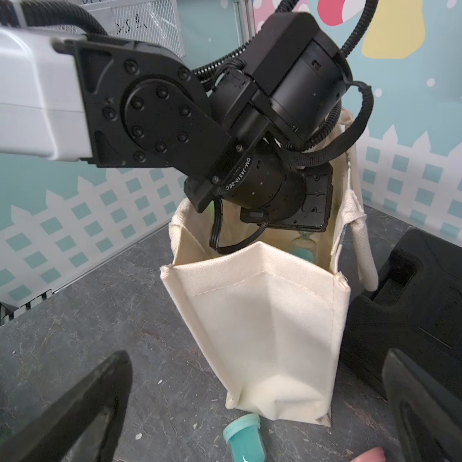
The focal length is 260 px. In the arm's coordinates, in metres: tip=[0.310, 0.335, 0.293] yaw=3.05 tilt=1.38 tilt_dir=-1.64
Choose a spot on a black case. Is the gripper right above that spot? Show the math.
Black case: pixel (455, 319)
Spot straight below the gripper: below the image
Error right in the image: about 0.211 m
Error up in the image: about 0.140 m
Image right, in the arm's axes = (cos(yaw), sin(yaw)) = (cos(3.05), sin(3.05)) = (-0.996, 0.091)
Image up, in the arm's axes = (-sin(yaw), cos(yaw)) = (-0.091, -0.996)
Move = error right * image right + error up * image up = 0.211 * (-0.996, 0.091) + 0.140 * (-0.091, -0.996) = (-0.223, -0.120) m
New position = tip + move = (0.310, 0.335) + (-0.223, -0.120) = (0.087, 0.215) m
Length of the move = sqrt((-0.223)^2 + (-0.120)^2) = 0.253 m
Lined up (within 0.02 m)? 0.253 >= 0.02, so no
